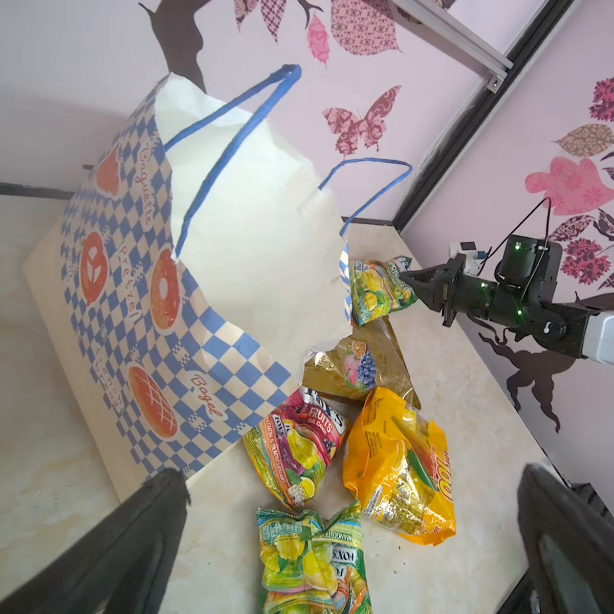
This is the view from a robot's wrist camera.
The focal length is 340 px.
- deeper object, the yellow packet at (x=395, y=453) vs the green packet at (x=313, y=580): the yellow packet
